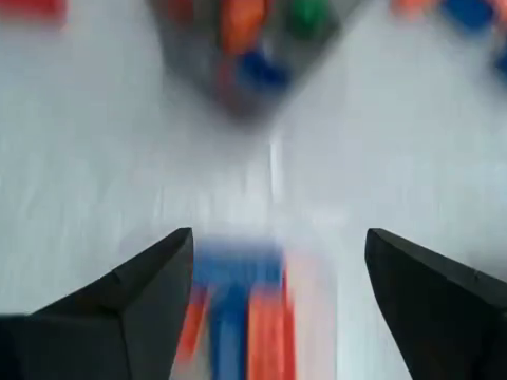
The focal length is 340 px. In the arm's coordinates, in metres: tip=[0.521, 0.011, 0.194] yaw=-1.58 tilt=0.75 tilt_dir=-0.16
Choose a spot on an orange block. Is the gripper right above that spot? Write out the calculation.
Orange block: pixel (240, 20)
Going straight down, the gripper lands at: (229, 288)
Gap right in the image ≈ 0.005 m
Gap up in the image ≈ 0.245 m
Image right, in the arm's axes = (cos(yaw), sin(yaw)) = (cos(-1.58), sin(-1.58)) = (-0.009, -1.000)
Image up, in the arm's axes = (-sin(yaw), cos(yaw)) = (1.000, -0.009)
Move = gap right · image right + gap up · image up = 0.005 · (-0.009, -1.000) + 0.245 · (1.000, -0.009) = (0.245, -0.007) m
New position = tip + move = (0.521, 0.011) + (0.245, -0.007) = (0.766, 0.004) m
Distance to move = √(0.245² + (-0.007)²) = 0.245 m
Lined up (within 0.02 m)? 0.245 ≥ 0.02, so no
